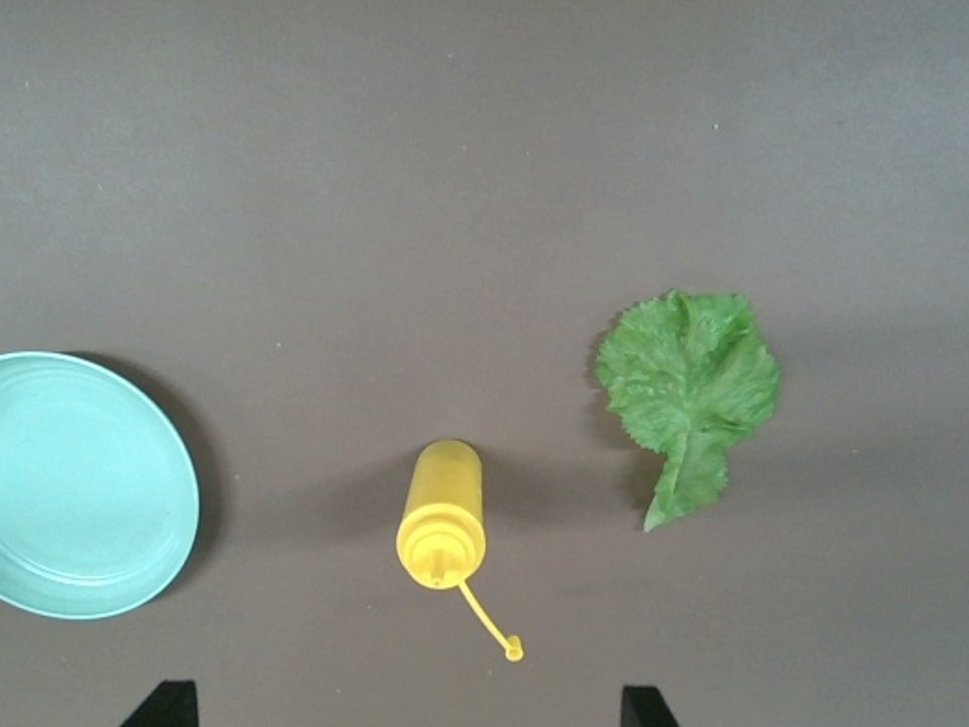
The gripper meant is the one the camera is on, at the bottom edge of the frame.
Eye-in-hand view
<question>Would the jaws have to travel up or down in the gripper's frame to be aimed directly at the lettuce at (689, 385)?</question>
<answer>up</answer>
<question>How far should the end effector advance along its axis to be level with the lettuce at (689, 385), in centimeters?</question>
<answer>32.7 centimeters</answer>
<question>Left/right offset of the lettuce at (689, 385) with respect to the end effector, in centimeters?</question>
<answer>16.5 centimeters to the right</answer>
